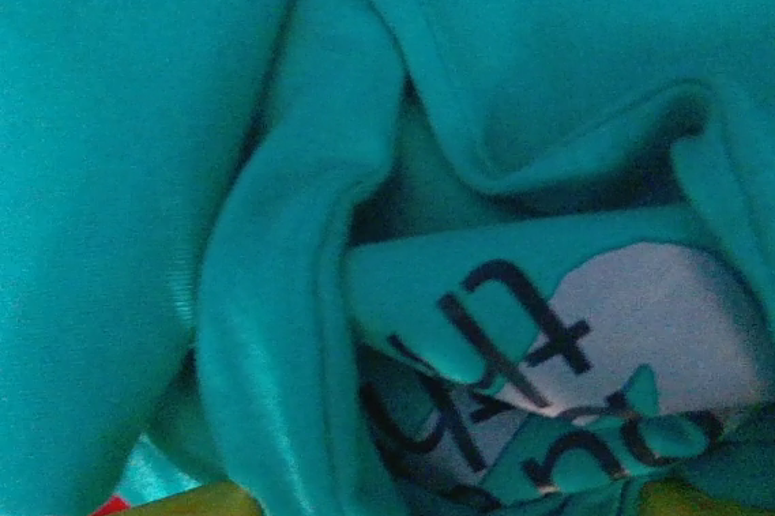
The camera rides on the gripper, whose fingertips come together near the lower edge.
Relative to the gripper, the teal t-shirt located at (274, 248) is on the left.
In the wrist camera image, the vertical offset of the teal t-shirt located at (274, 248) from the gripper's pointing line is 48 mm up.
